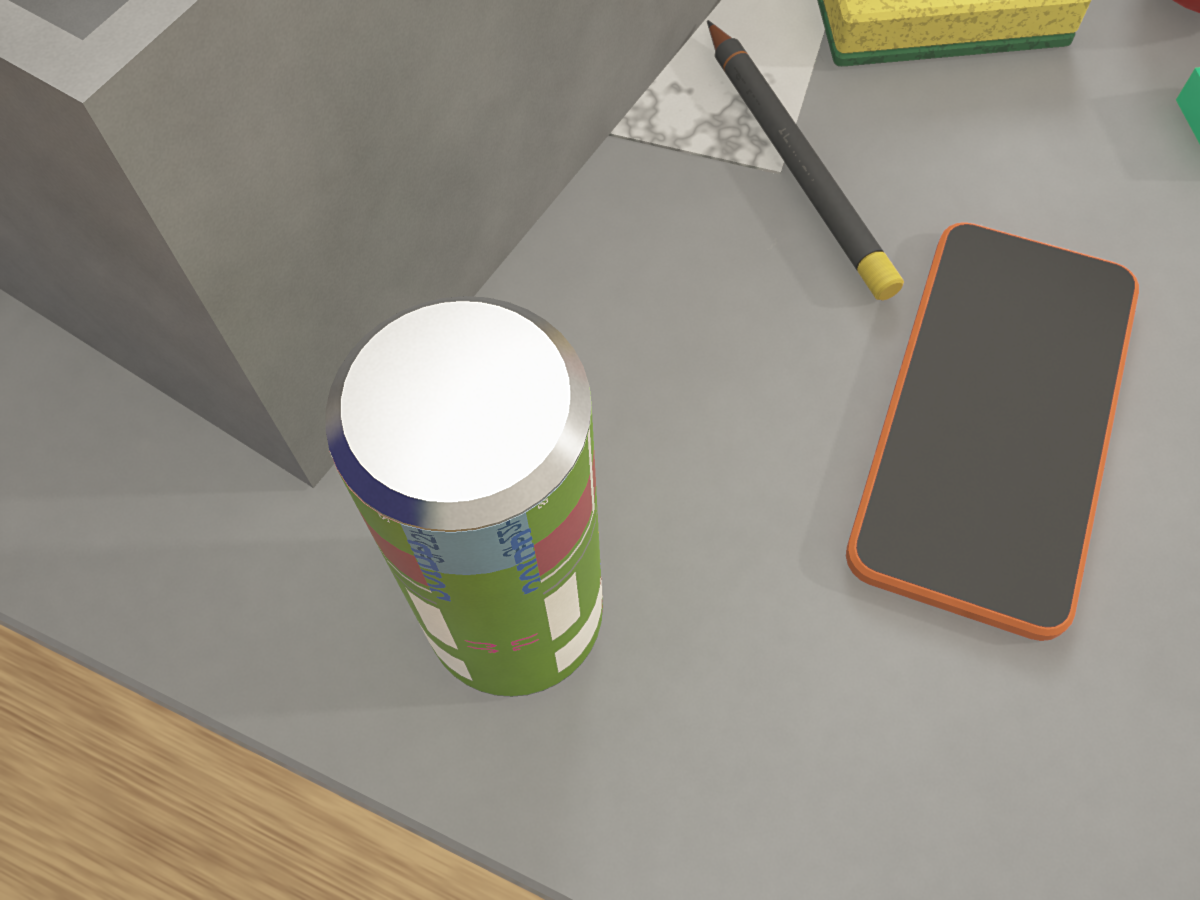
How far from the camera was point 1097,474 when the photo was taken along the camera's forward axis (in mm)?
346

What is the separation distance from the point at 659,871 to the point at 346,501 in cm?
14.8

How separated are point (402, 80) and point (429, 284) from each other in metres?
0.080

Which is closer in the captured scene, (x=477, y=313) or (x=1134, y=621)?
(x=477, y=313)

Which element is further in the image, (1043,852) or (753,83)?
(753,83)

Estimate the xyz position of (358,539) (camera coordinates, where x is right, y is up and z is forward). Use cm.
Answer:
(-7.6, -2.8, 35.0)

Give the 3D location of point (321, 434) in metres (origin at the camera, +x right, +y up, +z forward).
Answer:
(-0.086, 0.005, 0.344)

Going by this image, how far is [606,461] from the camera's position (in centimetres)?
36.1

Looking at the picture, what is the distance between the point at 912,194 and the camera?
407 millimetres

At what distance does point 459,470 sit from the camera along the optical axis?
211 mm

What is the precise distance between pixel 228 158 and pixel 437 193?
3.66 inches

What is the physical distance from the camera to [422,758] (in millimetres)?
320

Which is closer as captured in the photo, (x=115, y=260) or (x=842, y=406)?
(x=115, y=260)

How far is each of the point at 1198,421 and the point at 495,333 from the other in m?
0.257

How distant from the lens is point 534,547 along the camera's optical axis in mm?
230

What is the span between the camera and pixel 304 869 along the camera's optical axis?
1.032 metres

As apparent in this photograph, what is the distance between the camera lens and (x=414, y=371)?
0.221 metres
